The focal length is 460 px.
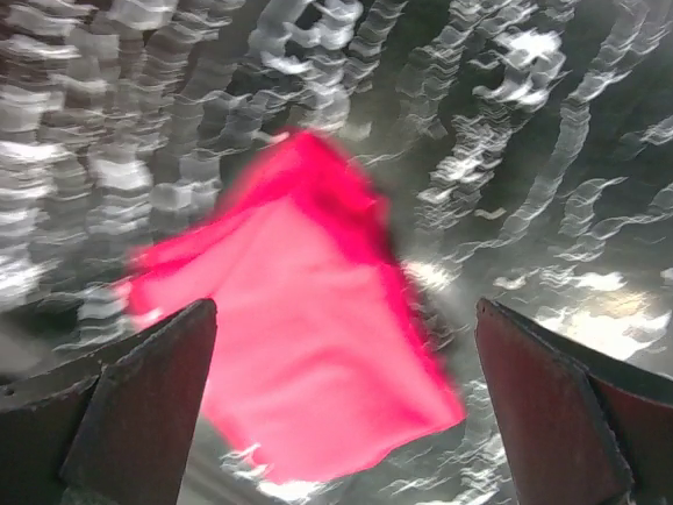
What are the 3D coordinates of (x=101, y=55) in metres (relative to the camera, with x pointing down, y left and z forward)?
(-0.141, 0.168, 0.327)

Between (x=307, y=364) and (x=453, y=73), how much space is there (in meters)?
0.205

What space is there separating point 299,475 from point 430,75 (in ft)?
0.938

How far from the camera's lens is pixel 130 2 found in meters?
0.313

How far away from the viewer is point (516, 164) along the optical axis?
0.281m

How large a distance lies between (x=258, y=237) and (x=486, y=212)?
0.145 metres

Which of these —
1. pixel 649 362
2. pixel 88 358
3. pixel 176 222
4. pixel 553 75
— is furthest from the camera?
pixel 176 222

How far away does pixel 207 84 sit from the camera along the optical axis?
314mm

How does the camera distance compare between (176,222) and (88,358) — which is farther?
(176,222)

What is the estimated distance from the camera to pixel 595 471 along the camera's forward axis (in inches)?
3.03

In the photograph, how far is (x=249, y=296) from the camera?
28.4cm

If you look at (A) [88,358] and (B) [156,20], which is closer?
(A) [88,358]

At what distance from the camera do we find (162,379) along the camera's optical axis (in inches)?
4.24

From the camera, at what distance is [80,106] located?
1.118 ft

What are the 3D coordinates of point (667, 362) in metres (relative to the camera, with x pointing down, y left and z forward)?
(0.072, -0.216, 0.288)

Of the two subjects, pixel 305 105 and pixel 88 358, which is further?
pixel 305 105

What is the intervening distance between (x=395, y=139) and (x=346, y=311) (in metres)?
0.115

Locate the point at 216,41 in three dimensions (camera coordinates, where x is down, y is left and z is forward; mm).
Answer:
(-142, 80, 305)

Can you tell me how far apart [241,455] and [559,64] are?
37.4 cm

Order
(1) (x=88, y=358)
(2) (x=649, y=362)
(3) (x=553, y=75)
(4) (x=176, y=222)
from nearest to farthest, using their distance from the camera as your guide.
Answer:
1. (1) (x=88, y=358)
2. (3) (x=553, y=75)
3. (2) (x=649, y=362)
4. (4) (x=176, y=222)

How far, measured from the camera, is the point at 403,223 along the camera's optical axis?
0.306m

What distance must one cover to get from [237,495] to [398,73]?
14.39 inches

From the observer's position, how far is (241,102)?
0.312 meters
